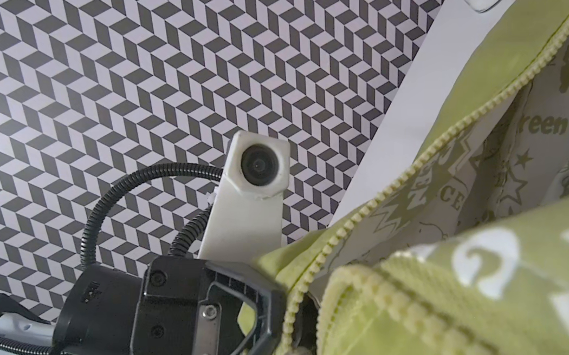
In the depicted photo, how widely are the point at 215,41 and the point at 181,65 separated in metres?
0.064

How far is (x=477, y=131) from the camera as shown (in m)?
0.148

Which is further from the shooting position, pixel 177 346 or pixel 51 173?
pixel 51 173

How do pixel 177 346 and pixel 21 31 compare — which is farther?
pixel 21 31

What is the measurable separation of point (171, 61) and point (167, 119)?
0.082 meters

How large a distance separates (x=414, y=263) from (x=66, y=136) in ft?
2.042

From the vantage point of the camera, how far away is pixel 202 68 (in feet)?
1.947

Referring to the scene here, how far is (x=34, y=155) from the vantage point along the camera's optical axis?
56.9 centimetres

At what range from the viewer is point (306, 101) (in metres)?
0.638

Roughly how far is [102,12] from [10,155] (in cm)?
23.6

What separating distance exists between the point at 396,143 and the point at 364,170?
0.252 ft

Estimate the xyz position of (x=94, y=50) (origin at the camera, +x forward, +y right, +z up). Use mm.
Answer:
(561, -269, 167)

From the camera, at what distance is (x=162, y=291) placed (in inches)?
7.20

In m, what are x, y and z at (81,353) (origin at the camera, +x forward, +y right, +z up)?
(0.241, -0.133, -0.110)

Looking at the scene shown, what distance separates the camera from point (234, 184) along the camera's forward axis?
0.692ft

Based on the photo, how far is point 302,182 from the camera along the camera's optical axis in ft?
2.181

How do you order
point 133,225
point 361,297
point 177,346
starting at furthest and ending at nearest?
1. point 133,225
2. point 177,346
3. point 361,297

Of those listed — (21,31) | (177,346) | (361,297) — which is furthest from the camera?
(21,31)

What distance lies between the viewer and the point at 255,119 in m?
0.627

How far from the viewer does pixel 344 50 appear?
63.2 cm

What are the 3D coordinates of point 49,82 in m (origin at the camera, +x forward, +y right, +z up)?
(0.557, -0.331, 0.123)

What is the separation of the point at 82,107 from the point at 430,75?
20.17 inches
